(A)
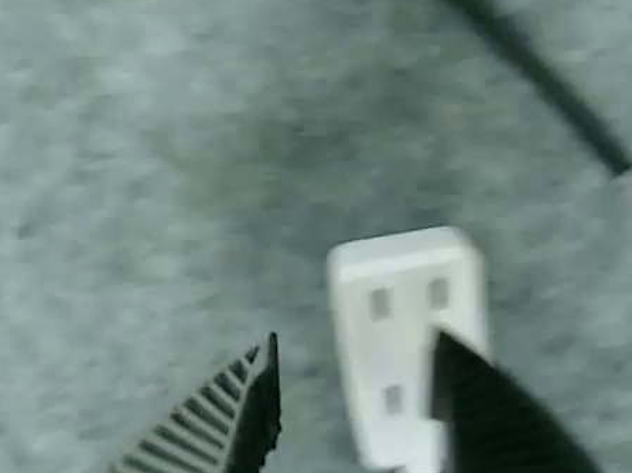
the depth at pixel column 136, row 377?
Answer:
148 millimetres
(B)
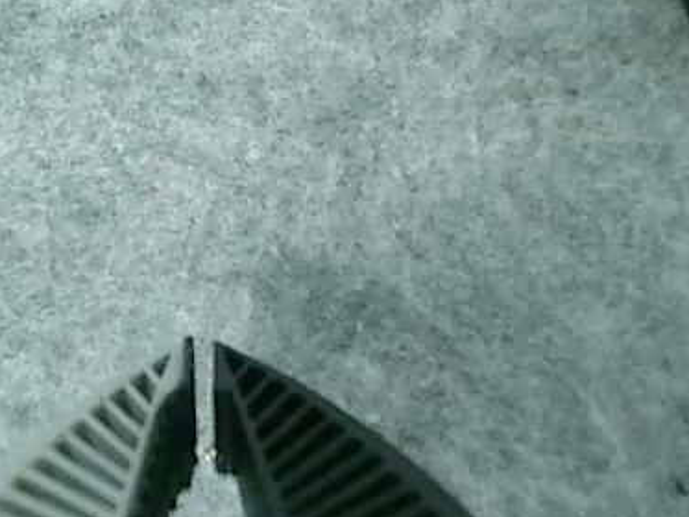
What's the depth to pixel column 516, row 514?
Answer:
171 millimetres
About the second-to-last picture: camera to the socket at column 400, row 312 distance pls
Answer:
133 millimetres
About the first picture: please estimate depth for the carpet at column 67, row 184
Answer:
133 millimetres
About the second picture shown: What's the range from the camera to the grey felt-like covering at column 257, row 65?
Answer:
165 millimetres
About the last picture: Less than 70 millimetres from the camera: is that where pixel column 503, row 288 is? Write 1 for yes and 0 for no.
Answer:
0
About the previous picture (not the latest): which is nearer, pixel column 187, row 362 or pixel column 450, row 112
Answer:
Pixel column 450, row 112
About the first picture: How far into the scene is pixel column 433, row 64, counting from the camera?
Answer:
121 millimetres
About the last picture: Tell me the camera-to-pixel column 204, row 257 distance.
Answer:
166 millimetres
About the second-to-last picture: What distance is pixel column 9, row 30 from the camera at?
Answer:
122 millimetres
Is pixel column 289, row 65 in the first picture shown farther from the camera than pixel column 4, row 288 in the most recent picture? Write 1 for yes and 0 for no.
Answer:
0
